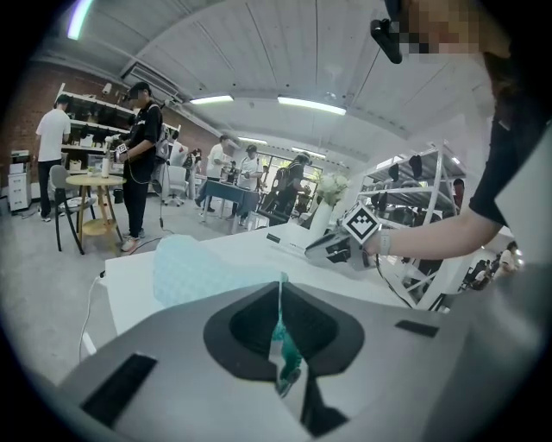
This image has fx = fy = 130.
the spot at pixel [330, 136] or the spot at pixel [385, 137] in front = spot at pixel [385, 137]
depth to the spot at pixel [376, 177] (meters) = 2.23
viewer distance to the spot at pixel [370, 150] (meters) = 3.02
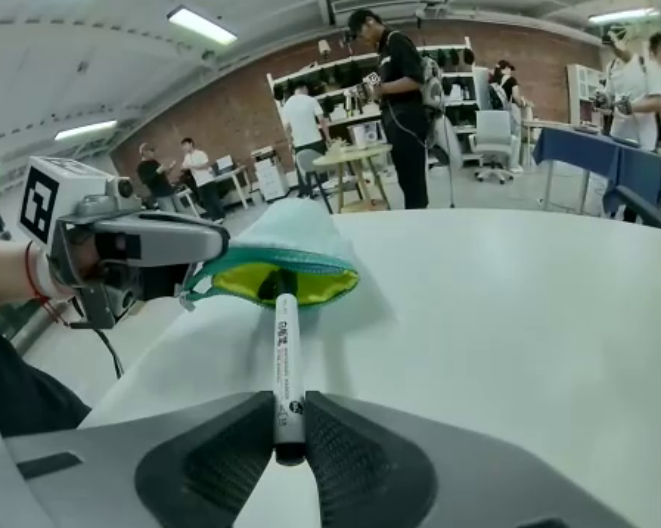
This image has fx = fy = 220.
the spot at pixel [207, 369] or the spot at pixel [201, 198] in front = spot at pixel [207, 369]
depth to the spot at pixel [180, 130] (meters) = 3.58
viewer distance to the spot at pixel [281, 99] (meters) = 2.92
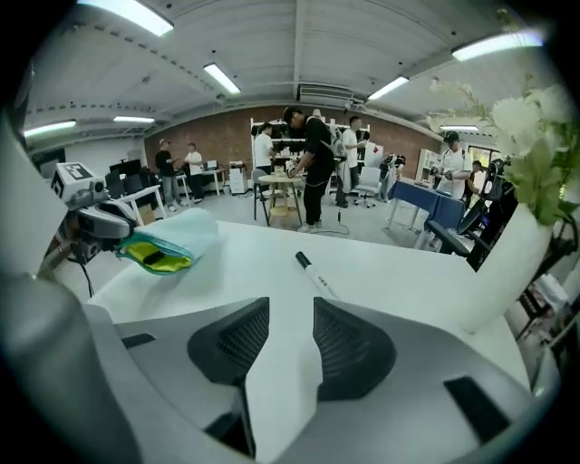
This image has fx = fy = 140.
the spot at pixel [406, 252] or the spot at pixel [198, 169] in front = spot at pixel [406, 252]
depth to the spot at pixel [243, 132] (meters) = 3.33
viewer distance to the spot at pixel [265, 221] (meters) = 2.20
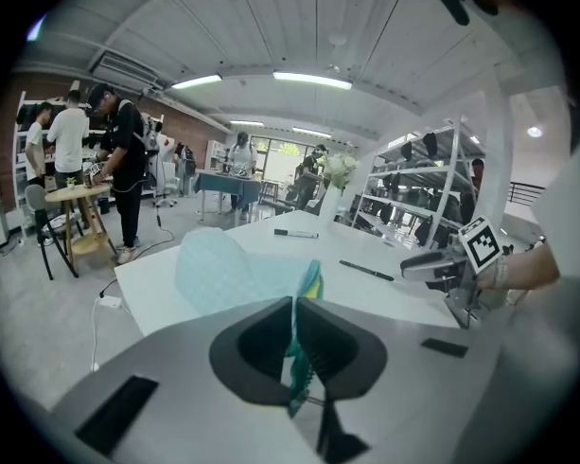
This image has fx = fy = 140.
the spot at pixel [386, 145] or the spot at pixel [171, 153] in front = spot at pixel [171, 153]
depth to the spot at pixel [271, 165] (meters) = 4.64
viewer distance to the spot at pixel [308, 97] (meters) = 2.42
